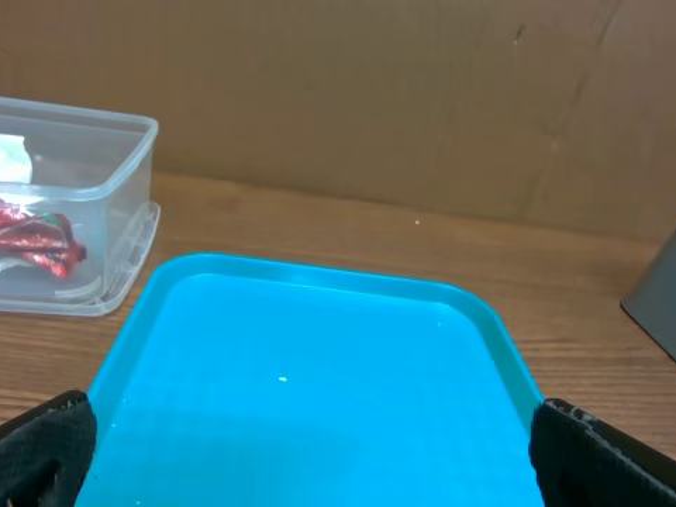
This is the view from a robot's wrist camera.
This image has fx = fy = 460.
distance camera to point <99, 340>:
0.322 m.
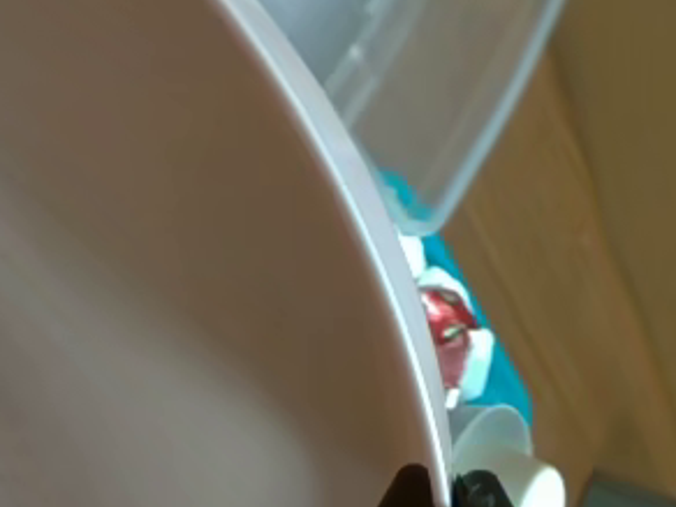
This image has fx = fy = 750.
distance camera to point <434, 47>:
0.397 m.
